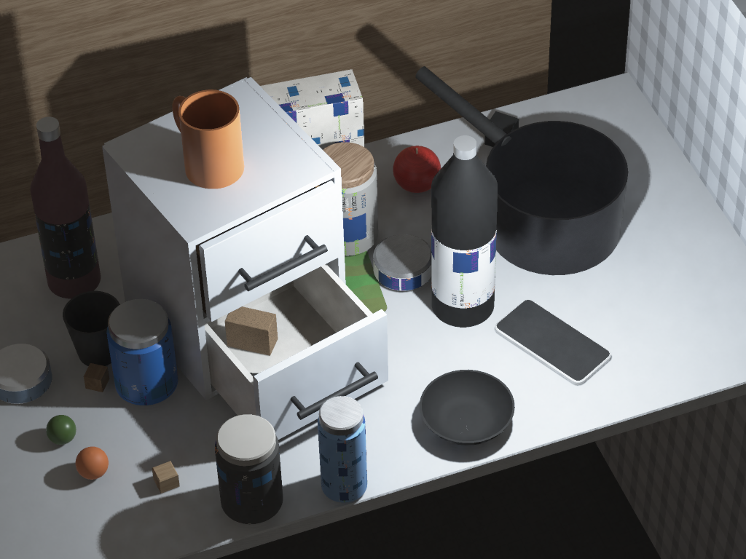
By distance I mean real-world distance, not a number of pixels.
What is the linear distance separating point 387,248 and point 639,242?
0.365 m

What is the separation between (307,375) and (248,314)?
0.569 ft

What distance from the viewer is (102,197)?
12.318 feet

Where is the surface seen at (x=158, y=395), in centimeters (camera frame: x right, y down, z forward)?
(-28.8, 15.6, 304.9)

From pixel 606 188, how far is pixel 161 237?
0.721 m

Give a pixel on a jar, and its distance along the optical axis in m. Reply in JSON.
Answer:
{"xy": [248, 469], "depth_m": 2.838}

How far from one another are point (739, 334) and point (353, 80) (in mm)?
644

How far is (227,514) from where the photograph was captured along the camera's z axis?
2.926m

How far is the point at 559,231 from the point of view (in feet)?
10.313

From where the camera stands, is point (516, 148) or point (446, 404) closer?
point (446, 404)

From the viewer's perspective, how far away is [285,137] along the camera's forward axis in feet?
9.738

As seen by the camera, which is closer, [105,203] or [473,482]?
[105,203]

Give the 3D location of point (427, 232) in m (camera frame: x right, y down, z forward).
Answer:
(0.078, -0.068, 3.275)

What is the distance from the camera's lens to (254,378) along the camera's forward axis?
2900 mm

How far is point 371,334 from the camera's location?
297.8 centimetres

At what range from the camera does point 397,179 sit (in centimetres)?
330.6

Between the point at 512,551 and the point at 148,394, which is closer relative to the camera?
the point at 148,394

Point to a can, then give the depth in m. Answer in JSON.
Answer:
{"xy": [23, 373], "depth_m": 3.061}

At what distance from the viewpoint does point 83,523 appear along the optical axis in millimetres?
2932
